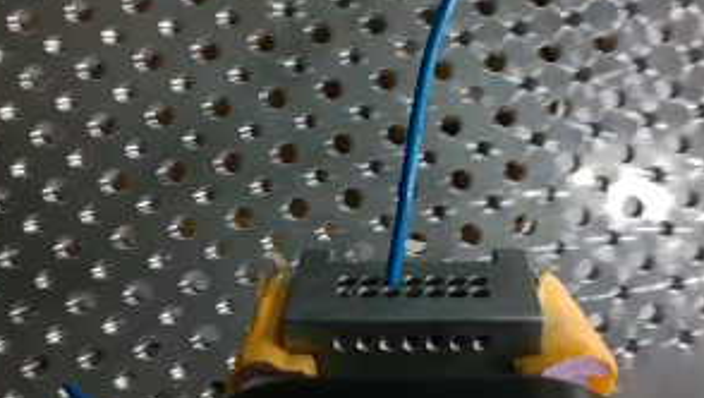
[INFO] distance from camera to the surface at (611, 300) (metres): 0.256
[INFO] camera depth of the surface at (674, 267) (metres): 0.255
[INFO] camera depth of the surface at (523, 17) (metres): 0.254
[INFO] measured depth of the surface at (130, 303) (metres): 0.261
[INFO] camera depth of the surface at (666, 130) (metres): 0.254
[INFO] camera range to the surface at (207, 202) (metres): 0.259
